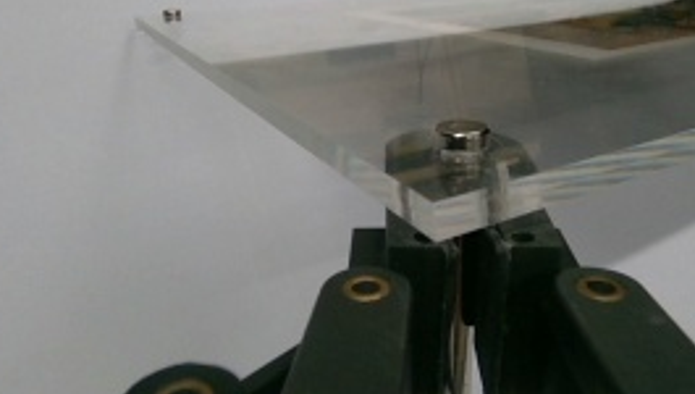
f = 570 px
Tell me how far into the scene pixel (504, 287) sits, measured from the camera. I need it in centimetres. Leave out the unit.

7.6

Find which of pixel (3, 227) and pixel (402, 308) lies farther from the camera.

pixel (3, 227)

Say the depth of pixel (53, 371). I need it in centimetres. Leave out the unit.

15.0

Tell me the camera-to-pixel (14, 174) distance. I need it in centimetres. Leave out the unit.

19.4

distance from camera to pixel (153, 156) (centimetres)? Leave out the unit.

20.8

